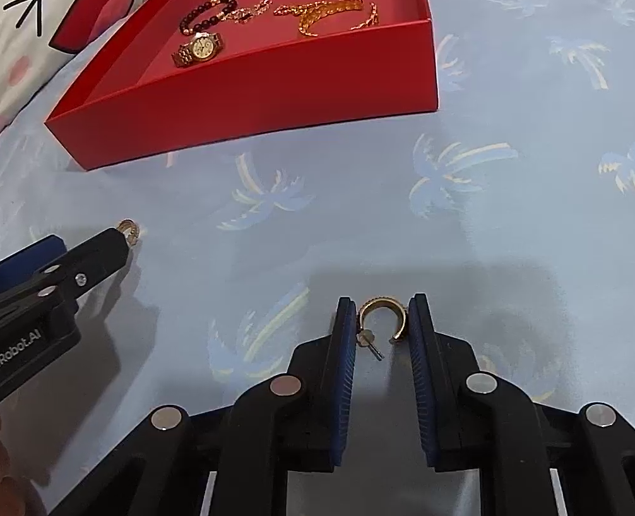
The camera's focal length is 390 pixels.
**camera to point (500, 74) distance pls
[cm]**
17.4

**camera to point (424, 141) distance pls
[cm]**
16.4

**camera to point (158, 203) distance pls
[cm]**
19.6

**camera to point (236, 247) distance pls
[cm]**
16.5

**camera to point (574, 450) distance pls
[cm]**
5.9

